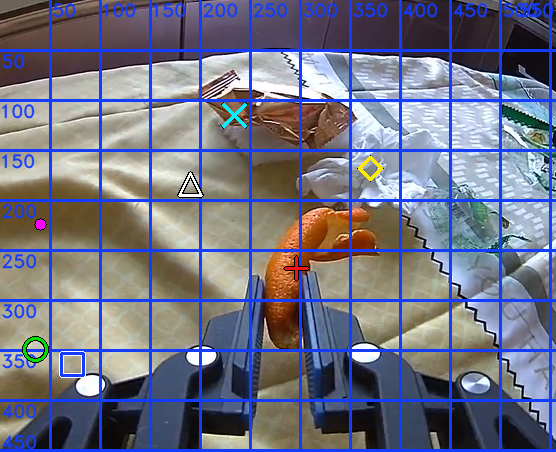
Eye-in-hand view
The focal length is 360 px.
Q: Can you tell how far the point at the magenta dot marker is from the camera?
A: 175 millimeters
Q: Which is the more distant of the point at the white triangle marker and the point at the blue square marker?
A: The point at the white triangle marker
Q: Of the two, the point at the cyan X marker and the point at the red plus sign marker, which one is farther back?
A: The point at the cyan X marker
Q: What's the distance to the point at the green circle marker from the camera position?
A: 132 millimeters
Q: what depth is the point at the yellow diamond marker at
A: 229 millimeters
